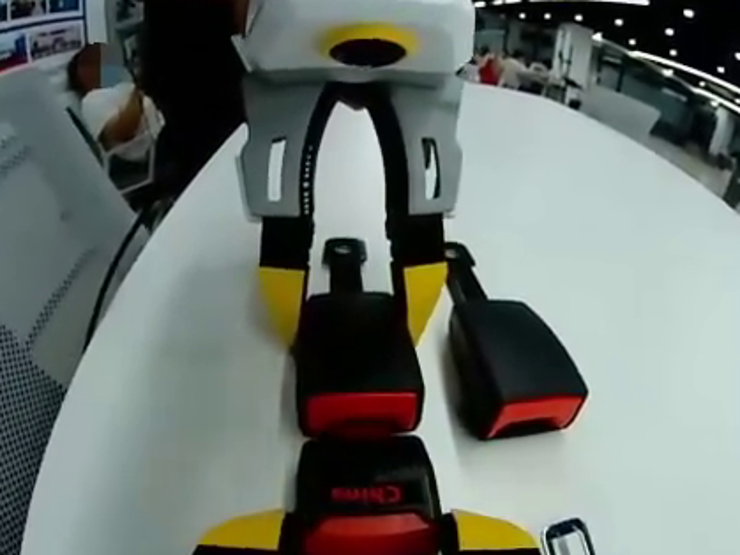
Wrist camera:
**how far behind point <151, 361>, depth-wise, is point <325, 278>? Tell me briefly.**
About 63 millimetres further away.

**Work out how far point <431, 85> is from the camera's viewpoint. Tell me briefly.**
About 156 millimetres.

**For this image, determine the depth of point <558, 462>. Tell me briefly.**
It's roughly 143 millimetres from the lens.

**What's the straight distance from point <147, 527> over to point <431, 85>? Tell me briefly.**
It comes to 228 millimetres.

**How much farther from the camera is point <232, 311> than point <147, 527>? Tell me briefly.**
106 millimetres.

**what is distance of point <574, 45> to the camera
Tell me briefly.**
Point <574, 45> sits about 4181 millimetres away.

